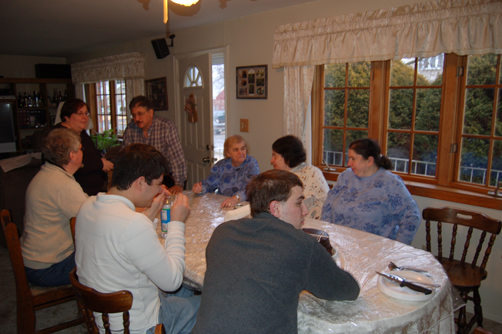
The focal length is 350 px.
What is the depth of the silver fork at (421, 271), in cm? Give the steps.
Opposite edges: (388, 265), (431, 276)
Real size across the view: about 19.5 cm
Size in the image = sqrt((431 - 388)^2 + (276 - 265)^2) = 44 px
Distance from the camera = focal length * real size / size in the image = 350 * 19.5 / 44 = 155.1 cm
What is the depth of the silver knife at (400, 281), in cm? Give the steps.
Opposite edges: (376, 271), (429, 294)
Real size across the view: about 22.6 cm
Size in the image = sqrt((429 - 376)^2 + (294 - 271)^2) = 58 px
Distance from the camera = focal length * real size / size in the image = 350 * 22.6 / 58 = 136.4 cm
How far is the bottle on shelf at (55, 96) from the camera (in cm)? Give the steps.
Opposite edges: (55, 88), (54, 103)
Real size across the view: about 30.4 cm
Size in the image = sqrt((55 - 54)^2 + (103 - 88)^2) = 15 px
Distance from the camera = focal length * real size / size in the image = 350 * 30.4 / 15 = 709.3 cm
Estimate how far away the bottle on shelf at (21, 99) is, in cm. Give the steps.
Opposite edges: (20, 92), (20, 107)
Real size across the view: about 30.8 cm
Size in the image = 107 - 92 = 15 px
Distance from the camera = focal length * real size / size in the image = 350 * 30.8 / 15 = 718.7 cm
